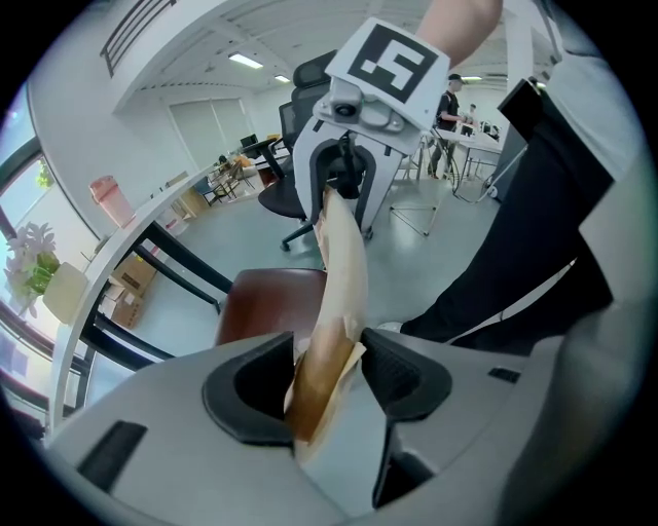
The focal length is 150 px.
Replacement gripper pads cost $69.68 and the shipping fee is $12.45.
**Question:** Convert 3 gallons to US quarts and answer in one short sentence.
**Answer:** 3 gallons equal 12 US quarts.

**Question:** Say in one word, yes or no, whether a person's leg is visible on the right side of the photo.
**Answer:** Yes

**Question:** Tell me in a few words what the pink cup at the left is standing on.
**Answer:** A white tabletop

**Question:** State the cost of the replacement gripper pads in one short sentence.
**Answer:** The replacement gripper pads cost $69.68.

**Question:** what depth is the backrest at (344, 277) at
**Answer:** about 9.6 cm

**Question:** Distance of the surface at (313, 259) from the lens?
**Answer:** about 107.8 cm

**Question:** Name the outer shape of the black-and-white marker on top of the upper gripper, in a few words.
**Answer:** A square

